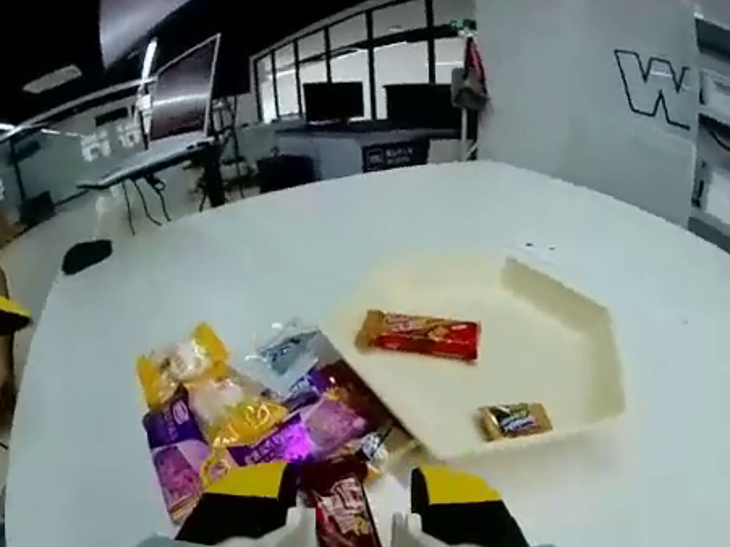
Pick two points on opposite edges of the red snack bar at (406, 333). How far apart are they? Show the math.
Actual size ~ 8.2 cm
Opposite edges: (361, 328), (478, 342)
Size in pixels = sqrt((478 - 361)**2 + (342 - 328)**2) = 118 px
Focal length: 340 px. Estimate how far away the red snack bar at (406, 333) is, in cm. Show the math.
Depth = focal length * actual size / size in pixels = 340 * 8.2 / 118 = 23.6 cm
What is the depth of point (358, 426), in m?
0.18
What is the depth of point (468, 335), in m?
0.22
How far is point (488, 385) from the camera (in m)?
0.20
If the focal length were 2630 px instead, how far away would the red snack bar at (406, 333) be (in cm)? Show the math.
Depth = focal length * actual size / size in pixels = 2630 * 8.2 / 118 = 182.8 cm
